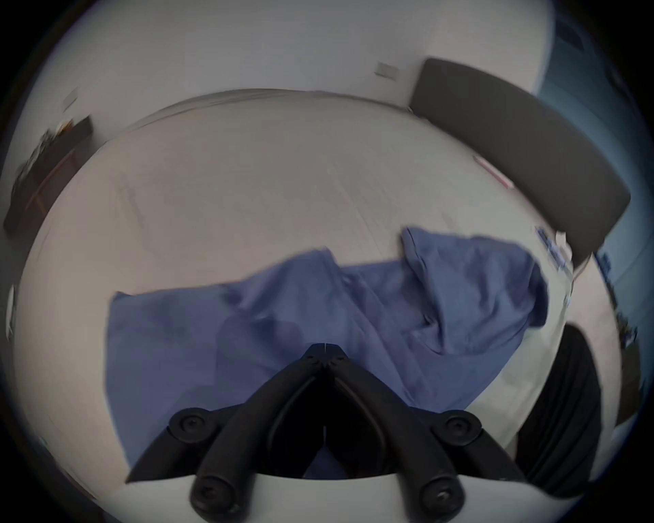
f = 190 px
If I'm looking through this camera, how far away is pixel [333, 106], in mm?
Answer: 605 mm
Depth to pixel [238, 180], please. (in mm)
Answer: 231 mm
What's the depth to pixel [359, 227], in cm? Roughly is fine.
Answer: 21 cm
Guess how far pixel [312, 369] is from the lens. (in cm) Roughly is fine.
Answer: 8 cm
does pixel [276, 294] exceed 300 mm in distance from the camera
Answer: No
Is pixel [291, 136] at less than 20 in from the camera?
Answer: Yes
